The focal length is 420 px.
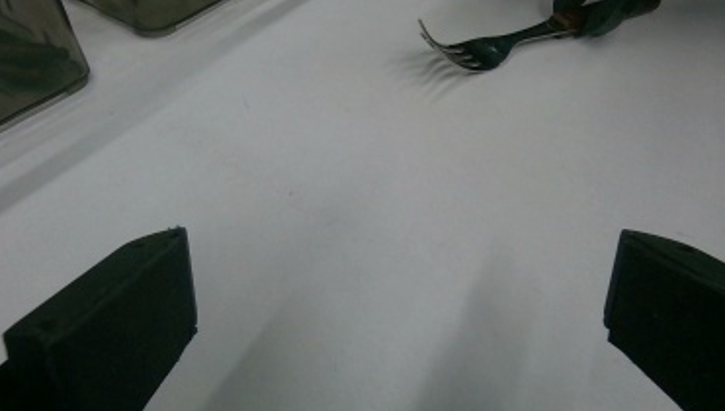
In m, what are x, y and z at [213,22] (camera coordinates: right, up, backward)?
(-0.072, 0.089, -0.206)

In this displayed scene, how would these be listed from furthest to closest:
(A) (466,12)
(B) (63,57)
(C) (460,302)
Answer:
(A) (466,12)
(B) (63,57)
(C) (460,302)

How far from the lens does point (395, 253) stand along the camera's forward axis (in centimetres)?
13.9

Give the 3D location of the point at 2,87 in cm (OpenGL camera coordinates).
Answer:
(-12.3, 4.1, -14.4)

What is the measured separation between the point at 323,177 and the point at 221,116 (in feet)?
0.163

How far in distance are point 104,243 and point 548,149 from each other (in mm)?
171

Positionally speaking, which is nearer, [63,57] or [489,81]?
[63,57]

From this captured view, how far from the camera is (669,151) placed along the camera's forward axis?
19.3 cm

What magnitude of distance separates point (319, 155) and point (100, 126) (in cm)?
8.2

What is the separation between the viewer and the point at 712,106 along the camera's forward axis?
8.69 inches

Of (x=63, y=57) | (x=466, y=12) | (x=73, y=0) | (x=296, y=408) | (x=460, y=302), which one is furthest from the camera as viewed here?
(x=466, y=12)

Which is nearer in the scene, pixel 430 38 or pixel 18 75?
pixel 18 75

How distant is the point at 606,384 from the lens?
122 mm

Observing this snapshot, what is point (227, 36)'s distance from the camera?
0.200m

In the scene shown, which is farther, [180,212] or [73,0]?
[73,0]

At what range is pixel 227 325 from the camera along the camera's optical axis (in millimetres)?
117

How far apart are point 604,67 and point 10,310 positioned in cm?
27.4

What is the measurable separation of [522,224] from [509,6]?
0.544 feet

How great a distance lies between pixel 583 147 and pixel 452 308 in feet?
0.345

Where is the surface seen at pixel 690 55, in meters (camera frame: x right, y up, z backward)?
(0.195, 0.089, -0.252)

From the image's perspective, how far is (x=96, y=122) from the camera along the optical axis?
157mm

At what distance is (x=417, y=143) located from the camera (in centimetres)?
17.3

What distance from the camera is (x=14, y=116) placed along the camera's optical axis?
0.150 m
